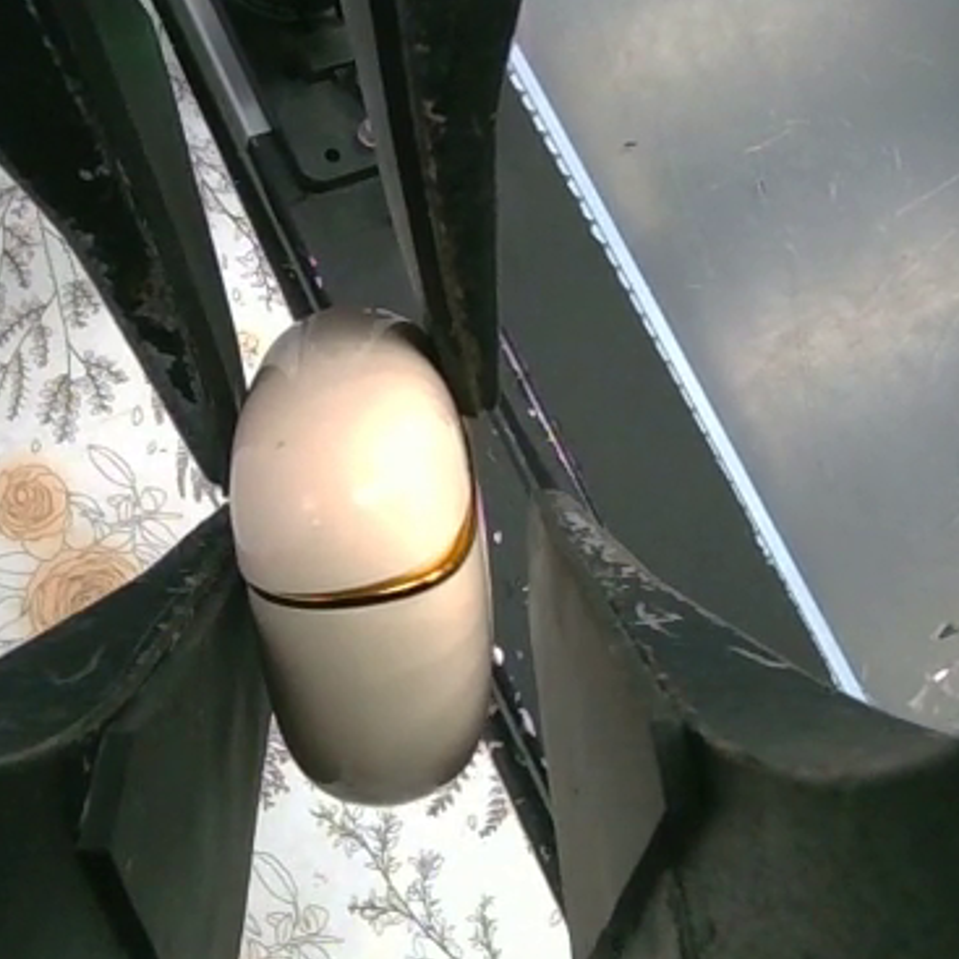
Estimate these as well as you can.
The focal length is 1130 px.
**What size is the charging case at pixel (361, 547) along its longest edge?
Options: 4.9 cm | 8.5 cm**
4.9 cm

**In this picture, how far from the camera is the charging case at pixel (361, 547)?
Options: 5.5 cm | 17.9 cm | 9.9 cm**
9.9 cm

**The charging case at pixel (361, 547) — how wide is it in reality?
Options: 0.5 cm | 2.2 cm | 1.1 cm**
2.2 cm

